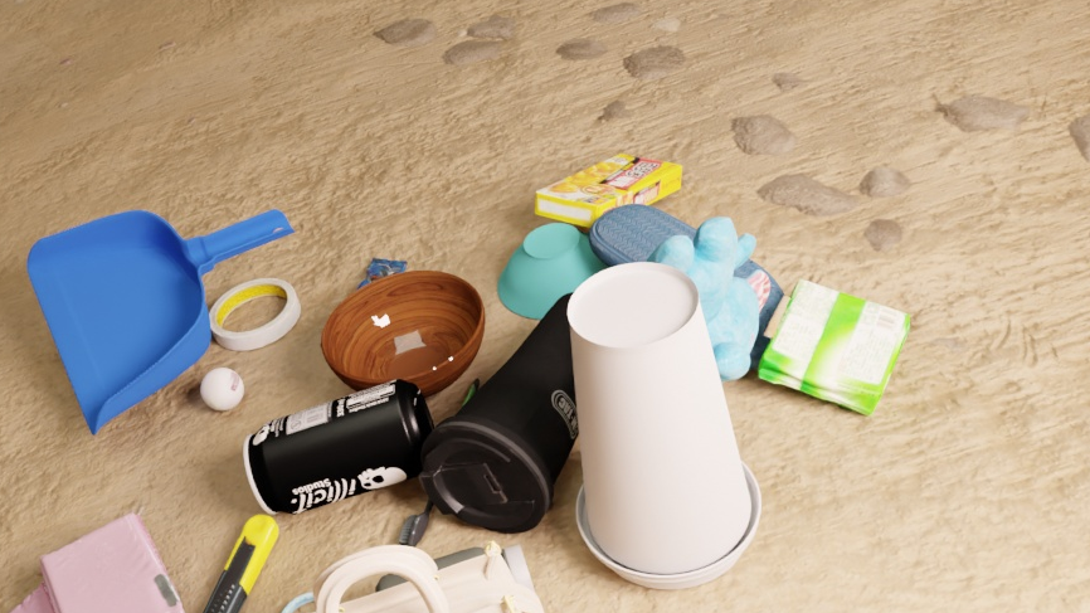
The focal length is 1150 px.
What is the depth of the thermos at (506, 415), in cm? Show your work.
Edge pixels: (570, 339), (423, 490)
Actual span parallel to the image plane ~ 16.9 cm
Span in the image = sqrt((570 - 423)**2 + (490 - 339)**2) = 211 px
Depth = focal length * actual span / span in the image = 1150 * 16.9 / 211 = 92.1 cm
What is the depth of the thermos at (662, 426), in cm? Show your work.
Edge pixels: (658, 263), (670, 588)
Actual span parallel to the image plane ~ 22.2 cm
Span in the image = sqrt((670 - 658)**2 + (588 - 263)**2) = 325 px
Depth = focal length * actual span / span in the image = 1150 * 22.2 / 325 = 78.6 cm
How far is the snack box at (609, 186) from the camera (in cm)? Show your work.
Edge pixels: (536, 215), (678, 163)
Actual span parallel to the image plane ~ 14.8 cm
Span in the image = sqrt((678 - 536)**2 + (215 - 163)**2) = 151 px
Depth = focal length * actual span / span in the image = 1150 * 14.8 / 151 = 112.7 cm
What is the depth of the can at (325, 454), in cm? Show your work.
Edge pixels: (248, 481), (432, 419)
Actual span parallel to the image plane ~ 15.9 cm
Span in the image = sqrt((432 - 248)**2 + (481 - 419)**2) = 194 px
Depth = focal length * actual span / span in the image = 1150 * 15.9 / 194 = 94.3 cm
